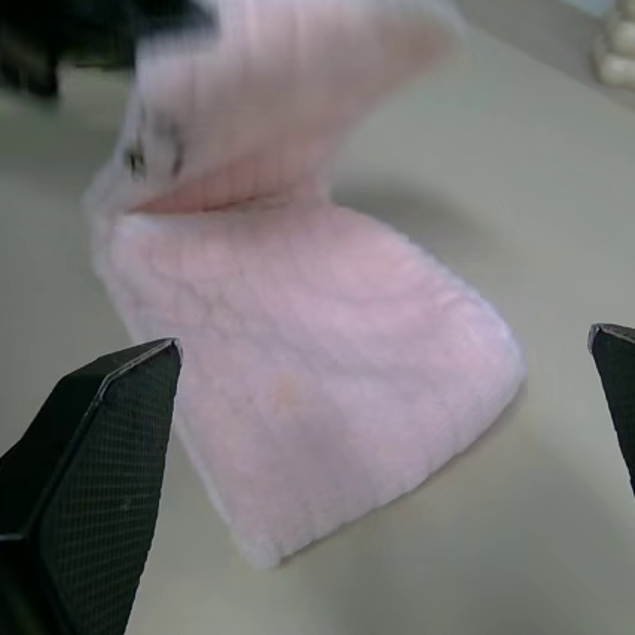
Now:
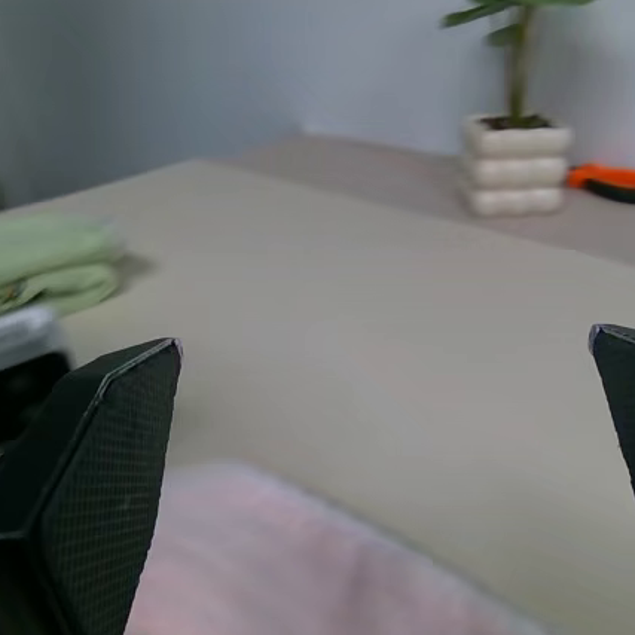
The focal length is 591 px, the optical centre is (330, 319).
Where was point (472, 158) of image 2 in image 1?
[618, 17]
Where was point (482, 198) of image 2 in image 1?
[612, 64]
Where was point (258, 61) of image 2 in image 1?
out of view
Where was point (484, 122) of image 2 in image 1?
out of view
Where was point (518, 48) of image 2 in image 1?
out of view
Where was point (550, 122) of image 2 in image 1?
out of view
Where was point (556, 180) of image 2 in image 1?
out of view
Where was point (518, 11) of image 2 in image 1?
out of view
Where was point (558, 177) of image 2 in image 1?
out of view
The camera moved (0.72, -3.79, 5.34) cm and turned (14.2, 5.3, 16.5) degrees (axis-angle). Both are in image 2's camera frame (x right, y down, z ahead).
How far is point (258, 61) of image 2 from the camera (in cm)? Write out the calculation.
Same point in image 1: out of view, so can't triangulate
Estimated depth ≈ 85.8 cm
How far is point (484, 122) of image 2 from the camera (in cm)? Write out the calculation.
Same point in image 1: out of view, so can't triangulate
Estimated depth ≈ 55.3 cm
